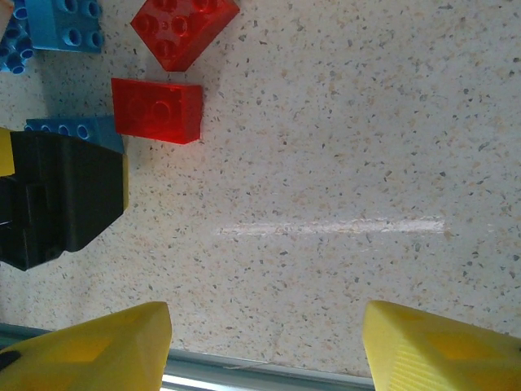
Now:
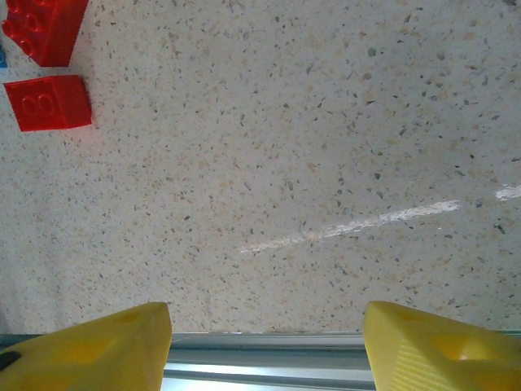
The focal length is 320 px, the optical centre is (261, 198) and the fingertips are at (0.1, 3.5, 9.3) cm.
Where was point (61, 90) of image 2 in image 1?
[186, 101]
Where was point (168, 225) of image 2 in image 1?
[258, 255]
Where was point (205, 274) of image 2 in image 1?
[285, 309]
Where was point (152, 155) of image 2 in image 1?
[263, 185]
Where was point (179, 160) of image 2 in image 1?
[296, 196]
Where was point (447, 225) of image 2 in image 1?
out of view
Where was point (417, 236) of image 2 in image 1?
out of view
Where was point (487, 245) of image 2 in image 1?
out of view
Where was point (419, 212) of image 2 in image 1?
out of view
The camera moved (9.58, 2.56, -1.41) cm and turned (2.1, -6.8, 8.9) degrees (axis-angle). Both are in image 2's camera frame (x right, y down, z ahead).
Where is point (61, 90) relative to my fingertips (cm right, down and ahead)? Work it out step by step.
Same point in image 1: (186, 101)
Lens distortion: small
Corrected for the turn = (186, 101) rotated by (-2.1, 6.8, -8.9) degrees = (213, 125)
Shift in x = 213 - 61 = 152 px
Pixels from centre = 213 - 261 = -48 px
Depth = (focal length * move right - pixels from centre * move ahead) / shift = (320 * 9.58 - (-48) * (-1.41)) / 152 = (3065.6 - 67.68) / 152 = 2997.92 / 152 = 19.7 cm
Right of the camera ~ -12.5 cm
Down from the camera ~ -6.8 cm
From the fingertips = (right, down, depth) - fingertips = (-12.5, -6.8, 19.7) - (0.1, 3.5, 9.3) = (-12.6, -10.3, 10.4) cm
Between the fingers? no
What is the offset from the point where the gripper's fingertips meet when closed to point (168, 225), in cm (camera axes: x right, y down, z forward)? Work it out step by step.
Same point in image 1: (258, 255)
Lens distortion: small
Corrected for the turn = (258, 255) rotated by (-2.1, 6.8, -8.9) degrees = (306, 264)
Shift in x = 306 - 168 = 138 px
Pixels from centre = 306 - 261 = 45 px
Depth = (focal length * move right - pixels from centre * move ahead) / shift = (320 * 9.58 - 45 * (-1.41)) / 138 = (3065.6 - (-63.45)) / 138 = 3129.05 / 138 = 22.7 cm
Right of the camera = (x - centre x) * depth / focal length = (168 - 261) * 22.7 / 320 = -6.6 cm
Down from the camera = (y - centre y) * depth / focal length = (225 - 198) * 22.7 / 320 = 1.9 cm
From the fingertips = (right, down, depth) - fingertips = (-6.6, 1.9, 22.7) - (0.1, 3.5, 9.3) = (-6.7, -1.6, 13.4) cm
Between the fingers? no
